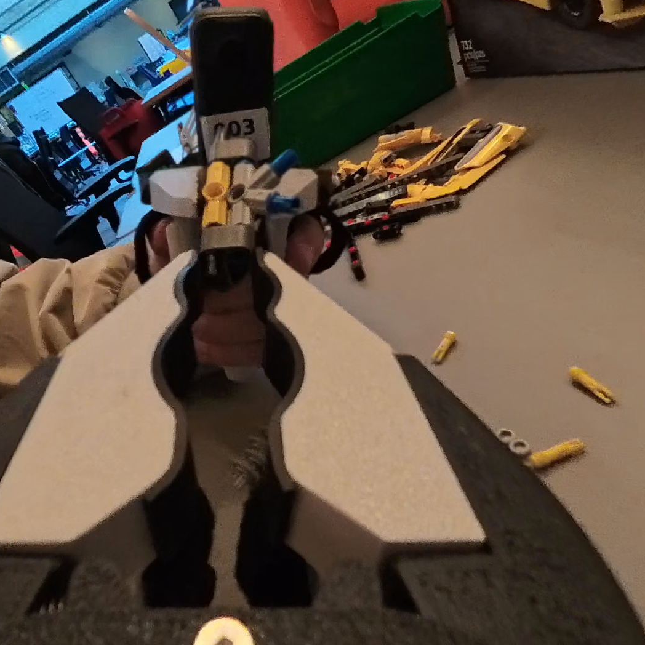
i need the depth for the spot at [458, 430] ~8.5cm
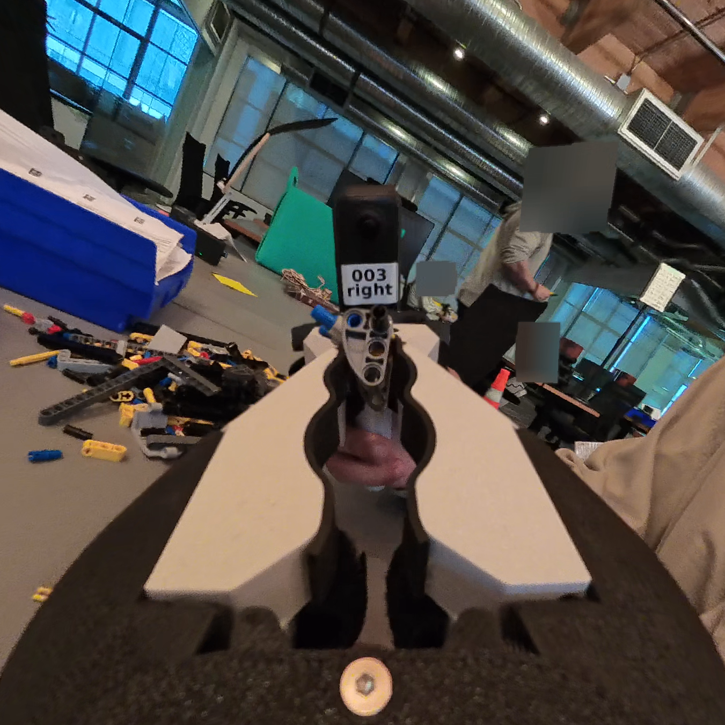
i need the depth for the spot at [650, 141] ~339.1cm
